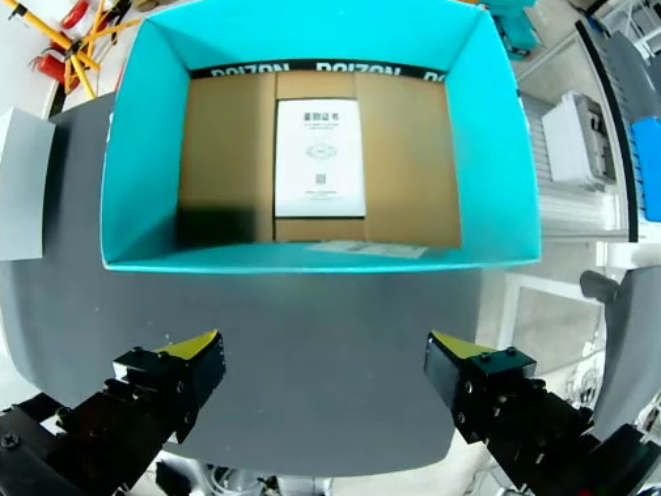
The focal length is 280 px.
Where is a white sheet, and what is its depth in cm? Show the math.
Location: (320, 160)
Edge pixels: (277, 159), (362, 157)
Span in the image = sqrt((362 - 277)**2 + (159 - 157)**2) = 85 px
Real span ~ 11.1 cm
Distance from the camera = focal length * real span / span in the image = 280 * 11.1 / 85 = 36.6 cm
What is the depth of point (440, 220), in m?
0.35
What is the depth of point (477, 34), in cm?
22.8
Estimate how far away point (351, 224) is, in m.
0.35
